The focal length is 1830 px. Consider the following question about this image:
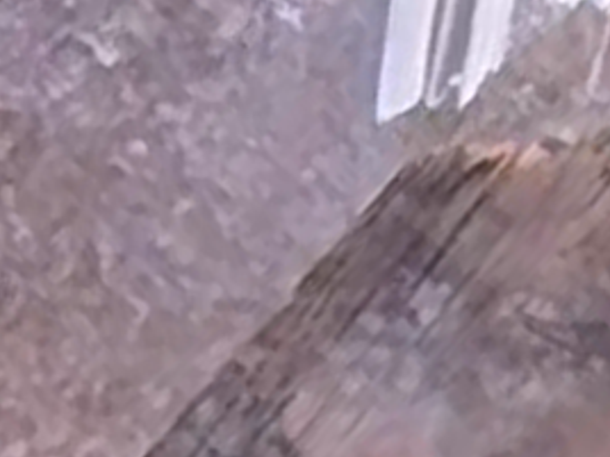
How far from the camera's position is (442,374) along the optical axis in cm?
81.8

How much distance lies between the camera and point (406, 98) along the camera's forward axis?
5.069 feet

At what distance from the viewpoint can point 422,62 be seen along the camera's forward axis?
1.522 meters

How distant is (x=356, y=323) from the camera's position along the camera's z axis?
83.5 centimetres

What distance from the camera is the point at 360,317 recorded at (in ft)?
2.750

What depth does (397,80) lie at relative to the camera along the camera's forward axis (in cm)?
152.6

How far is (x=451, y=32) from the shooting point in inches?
59.51

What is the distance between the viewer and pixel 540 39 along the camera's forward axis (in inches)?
66.72

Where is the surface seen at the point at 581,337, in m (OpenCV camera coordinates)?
(0.127, 0.050, 0.836)

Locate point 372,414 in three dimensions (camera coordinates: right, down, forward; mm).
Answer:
(29, 82, 800)

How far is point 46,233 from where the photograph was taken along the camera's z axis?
5.169 feet

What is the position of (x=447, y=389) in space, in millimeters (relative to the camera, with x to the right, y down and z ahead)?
(63, 72, 810)
